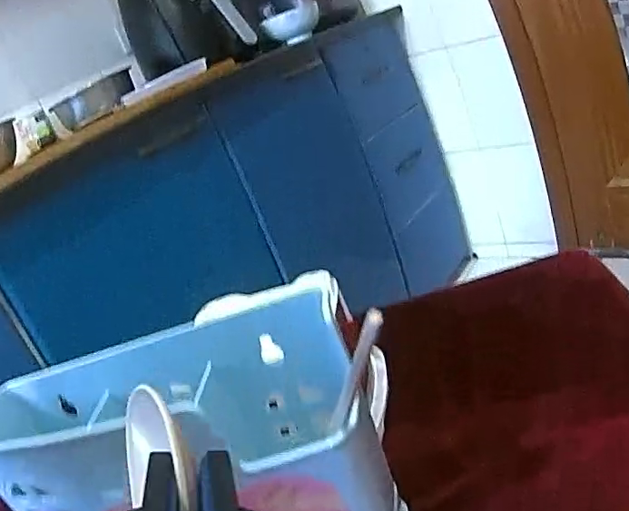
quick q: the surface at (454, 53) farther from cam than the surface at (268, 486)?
Yes
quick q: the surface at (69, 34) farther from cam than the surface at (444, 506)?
Yes
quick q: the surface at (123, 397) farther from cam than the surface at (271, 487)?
Yes
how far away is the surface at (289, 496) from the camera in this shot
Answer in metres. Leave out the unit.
0.209
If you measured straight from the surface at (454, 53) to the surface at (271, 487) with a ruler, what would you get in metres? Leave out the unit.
1.451
